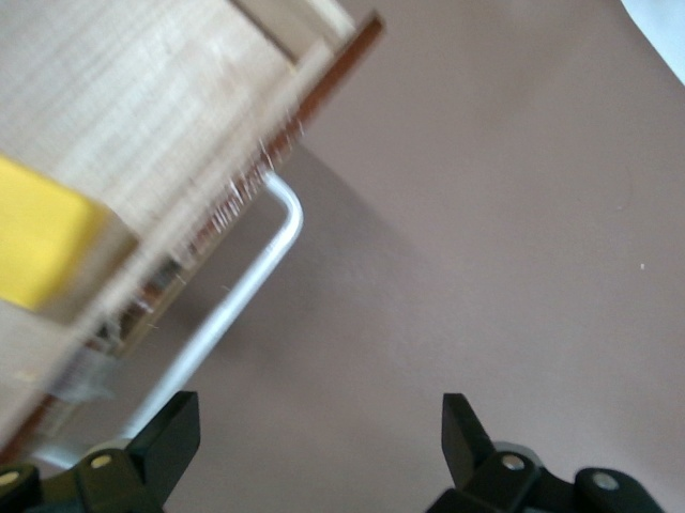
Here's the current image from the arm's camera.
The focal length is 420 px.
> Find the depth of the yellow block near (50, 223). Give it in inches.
6.4 inches.
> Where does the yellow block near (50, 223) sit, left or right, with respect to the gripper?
My answer: left.
